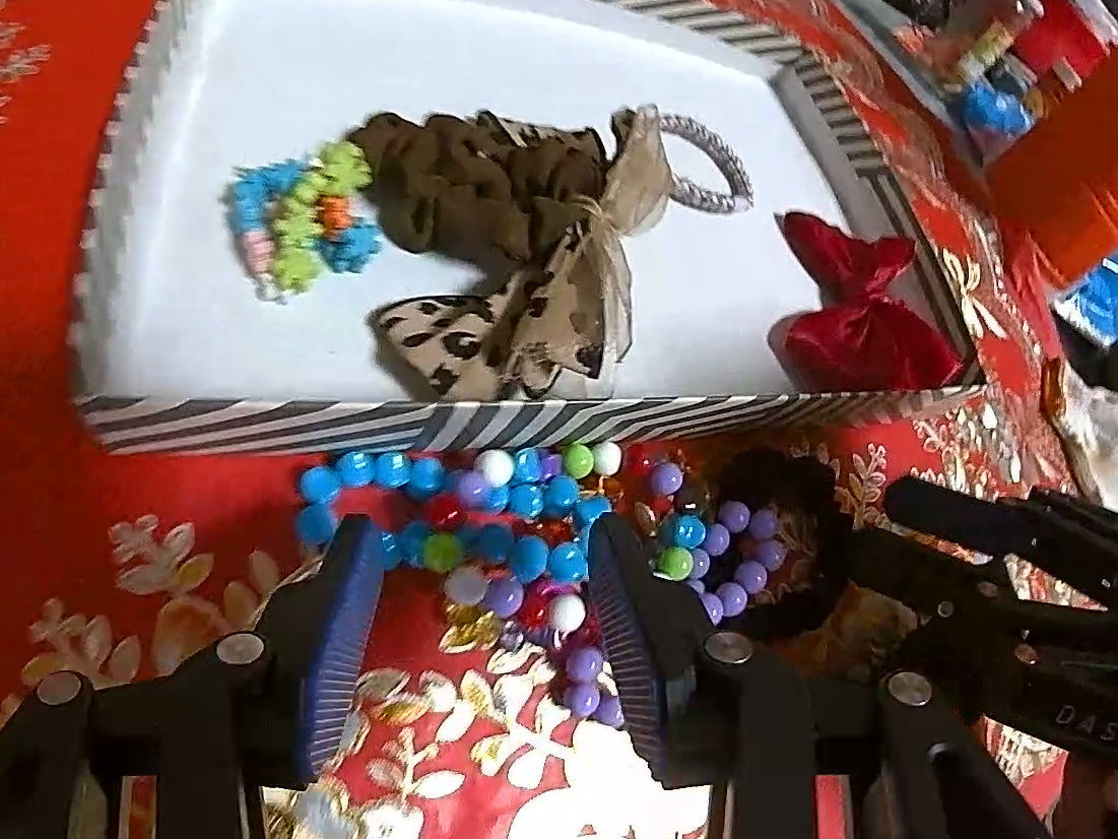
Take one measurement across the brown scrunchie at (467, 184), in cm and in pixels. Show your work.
Real size: about 6.3 cm
Edges: (373, 171), (579, 199)
Size in pixels = sqrt((579 - 373)^2 + (199 - 171)^2) = 208 px
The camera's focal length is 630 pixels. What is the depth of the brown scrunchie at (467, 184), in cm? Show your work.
Depth = focal length * real size / size in pixels = 630 * 6.3 / 208 = 19.1 cm
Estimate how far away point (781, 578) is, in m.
0.179
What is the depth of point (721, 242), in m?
0.238
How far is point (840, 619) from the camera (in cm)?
18.0
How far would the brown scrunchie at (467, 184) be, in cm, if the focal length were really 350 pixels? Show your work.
Depth = focal length * real size / size in pixels = 350 * 6.3 / 208 = 10.6 cm
